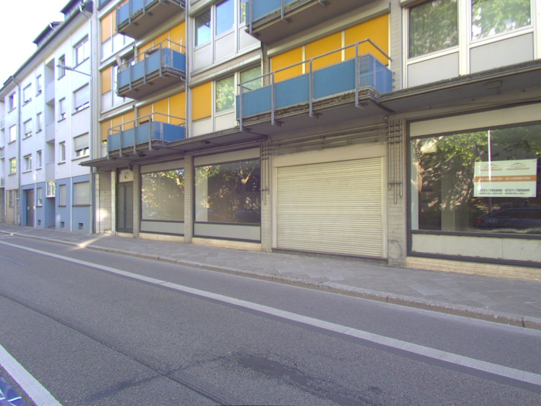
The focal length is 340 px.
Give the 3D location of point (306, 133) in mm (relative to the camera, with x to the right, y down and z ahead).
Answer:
(1010, -1907, 9609)

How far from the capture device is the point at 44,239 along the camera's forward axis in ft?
55.6

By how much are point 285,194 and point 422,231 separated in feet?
12.9

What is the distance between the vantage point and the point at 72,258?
10.7 meters

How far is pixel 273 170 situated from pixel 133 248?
620 centimetres

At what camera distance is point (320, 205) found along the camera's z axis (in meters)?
9.47

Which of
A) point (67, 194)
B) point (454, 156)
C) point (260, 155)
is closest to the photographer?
point (260, 155)

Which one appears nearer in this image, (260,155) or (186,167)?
(260,155)

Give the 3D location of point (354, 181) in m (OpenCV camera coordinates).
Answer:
(2.16, -0.55, 8.85)

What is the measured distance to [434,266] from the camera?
759 cm

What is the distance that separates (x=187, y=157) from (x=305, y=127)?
556 cm

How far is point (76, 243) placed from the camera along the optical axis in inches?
588

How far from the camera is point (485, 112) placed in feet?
23.2

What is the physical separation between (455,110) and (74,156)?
20853 mm

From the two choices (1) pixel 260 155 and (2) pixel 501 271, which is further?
(1) pixel 260 155

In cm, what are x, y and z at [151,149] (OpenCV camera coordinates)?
(-437, -192, 1222)

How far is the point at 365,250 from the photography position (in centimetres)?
866

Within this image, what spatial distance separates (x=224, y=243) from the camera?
1181 cm

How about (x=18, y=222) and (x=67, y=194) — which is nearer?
(x=67, y=194)

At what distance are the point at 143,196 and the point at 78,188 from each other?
284 inches

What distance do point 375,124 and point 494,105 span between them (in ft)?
7.87

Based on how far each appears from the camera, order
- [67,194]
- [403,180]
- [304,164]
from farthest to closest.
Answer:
[67,194] > [304,164] > [403,180]

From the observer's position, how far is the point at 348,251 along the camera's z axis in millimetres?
8925
